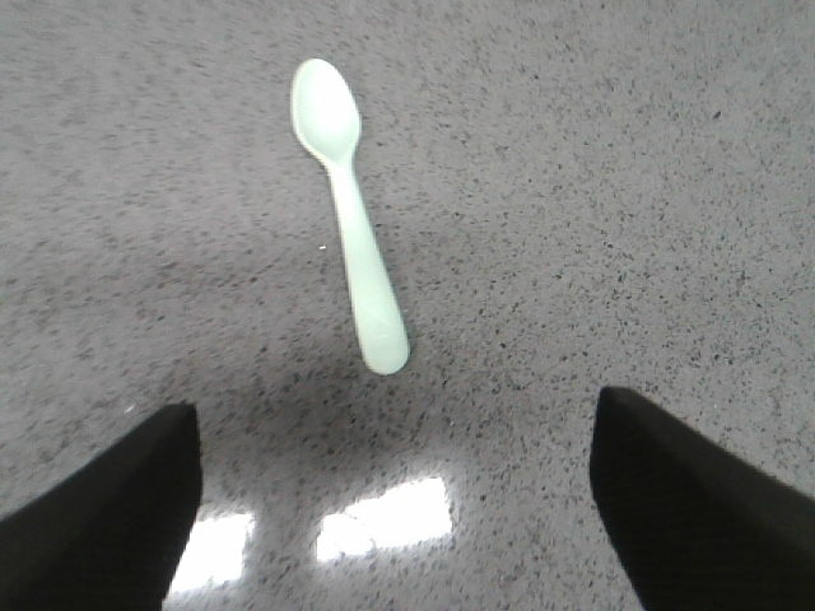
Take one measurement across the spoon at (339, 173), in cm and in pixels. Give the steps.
Physical span ≈ 16.1 cm
Opposite edges: (311, 59), (389, 374)
Apparent span = √((389 - 311)² + (374 - 59)²) = 325 px
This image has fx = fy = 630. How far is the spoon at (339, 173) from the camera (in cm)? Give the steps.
Distance = focal length · physical span / apparent span = 630 · 16.1 / 325 = 31.2 cm
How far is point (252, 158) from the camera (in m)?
0.312
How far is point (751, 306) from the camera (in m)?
0.333
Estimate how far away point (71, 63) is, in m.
0.311
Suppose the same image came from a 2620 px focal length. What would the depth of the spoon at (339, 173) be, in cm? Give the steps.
Distance = focal length · physical span / apparent span = 2620 · 16.1 / 325 = 129.8 cm
